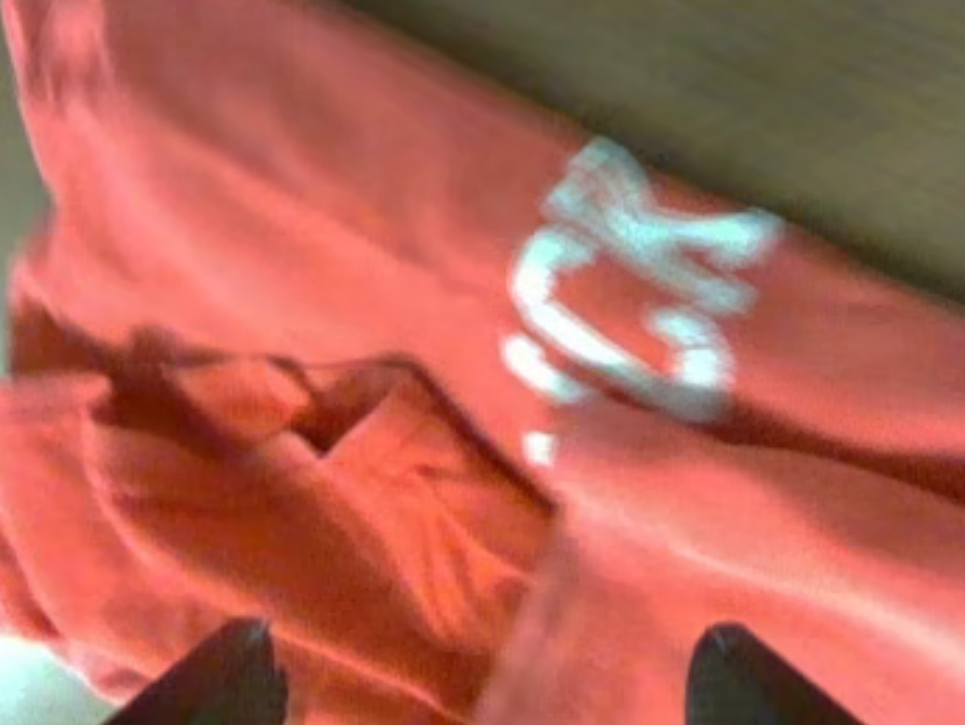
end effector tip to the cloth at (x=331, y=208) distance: 4 in
